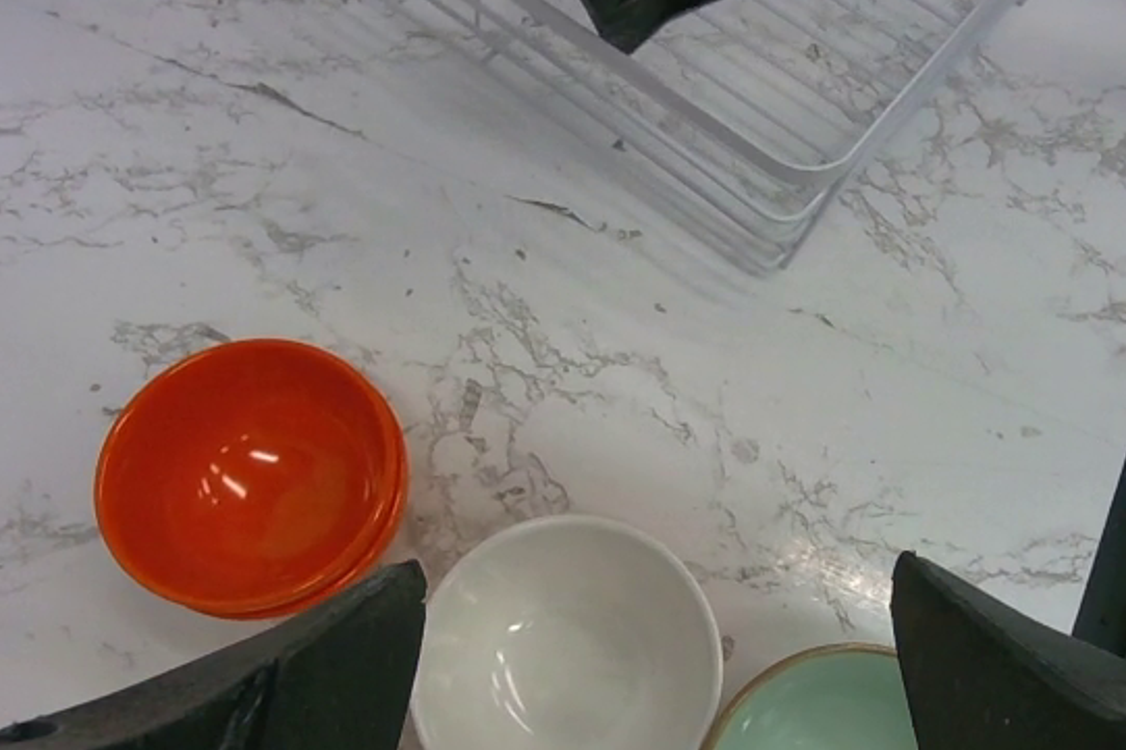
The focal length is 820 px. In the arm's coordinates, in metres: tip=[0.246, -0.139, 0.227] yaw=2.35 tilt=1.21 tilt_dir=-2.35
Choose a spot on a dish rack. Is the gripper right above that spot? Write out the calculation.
Dish rack: at (742, 117)
Going straight down, the gripper lands at: (677, 673)
Offset right in the picture ≈ 0.038 m
Offset up in the picture ≈ 0.303 m
Picture right, in the arm's axes = (cos(yaw), sin(yaw)) = (cos(2.35), sin(2.35)) = (-0.703, 0.711)
Picture up, in the arm's axes = (-sin(yaw), cos(yaw)) = (-0.711, -0.703)
Move = offset right * picture right + offset up * picture up = 0.038 * (-0.703, 0.711) + 0.303 * (-0.711, -0.703) = (-0.242, -0.186) m
Goal = tip + move = (0.246, -0.139) + (-0.242, -0.186) = (0.004, -0.325) m
Distance to move = sqrt((-0.242)^2 + (-0.186)^2) = 0.305 m
Lined up (within 0.02 m)? 0.305 >= 0.02, so no
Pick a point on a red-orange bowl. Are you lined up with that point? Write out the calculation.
Red-orange bowl: at (252, 470)
Going straight down, the gripper lands at: (677, 673)
Offset right in the picture ≈ -0.181 m
Offset up in the picture ≈ 0.086 m
Picture right, in the arm's axes = (cos(yaw), sin(yaw)) = (cos(2.35), sin(2.35)) = (-0.703, 0.711)
Picture up, in the arm's axes = (-sin(yaw), cos(yaw)) = (-0.711, -0.703)
Move = offset right * picture right + offset up * picture up = -0.181 * (-0.703, 0.711) + 0.086 * (-0.711, -0.703) = (0.066, -0.189) m
Goal = tip + move = (0.246, -0.139) + (0.066, -0.189) = (0.312, -0.328) m
Distance to move = sqrt(0.066^2 + (-0.189)^2) = 0.200 m
Lined up (within 0.02 m)? 0.200 >= 0.02, so no
